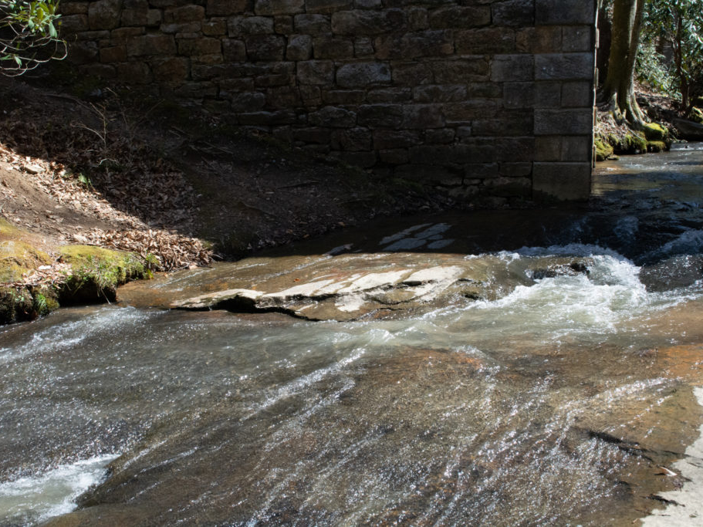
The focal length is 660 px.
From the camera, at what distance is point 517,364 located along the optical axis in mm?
3697

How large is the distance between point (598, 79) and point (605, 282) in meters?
13.0

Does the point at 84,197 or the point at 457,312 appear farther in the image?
the point at 84,197

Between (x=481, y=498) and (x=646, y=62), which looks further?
(x=646, y=62)

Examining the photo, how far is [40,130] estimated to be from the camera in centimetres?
795

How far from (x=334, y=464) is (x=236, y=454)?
1.54 ft

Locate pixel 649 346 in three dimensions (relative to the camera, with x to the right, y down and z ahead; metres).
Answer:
(1.74, 0.49, 3.84)

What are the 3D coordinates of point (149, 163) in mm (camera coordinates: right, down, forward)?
(-2432, -1198, 7981)

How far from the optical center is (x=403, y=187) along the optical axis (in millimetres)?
8256

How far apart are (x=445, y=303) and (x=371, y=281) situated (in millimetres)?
731

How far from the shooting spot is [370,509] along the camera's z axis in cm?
253

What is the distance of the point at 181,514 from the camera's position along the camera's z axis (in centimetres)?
258

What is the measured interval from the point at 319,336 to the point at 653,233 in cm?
380

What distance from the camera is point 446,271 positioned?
553 centimetres

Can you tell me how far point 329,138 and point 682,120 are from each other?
12.3m

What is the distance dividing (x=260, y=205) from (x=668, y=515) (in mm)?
5928

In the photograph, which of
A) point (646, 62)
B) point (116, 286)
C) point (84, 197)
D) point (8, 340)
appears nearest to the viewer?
point (8, 340)

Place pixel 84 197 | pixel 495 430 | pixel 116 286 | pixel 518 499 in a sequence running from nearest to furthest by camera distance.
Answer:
pixel 518 499 → pixel 495 430 → pixel 116 286 → pixel 84 197

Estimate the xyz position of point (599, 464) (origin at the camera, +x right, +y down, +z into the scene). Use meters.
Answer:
(1.01, 0.82, 2.68)

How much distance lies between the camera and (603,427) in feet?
9.59

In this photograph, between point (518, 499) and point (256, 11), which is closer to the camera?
point (518, 499)

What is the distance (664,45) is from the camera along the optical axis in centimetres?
2396

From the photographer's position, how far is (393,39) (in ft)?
25.9
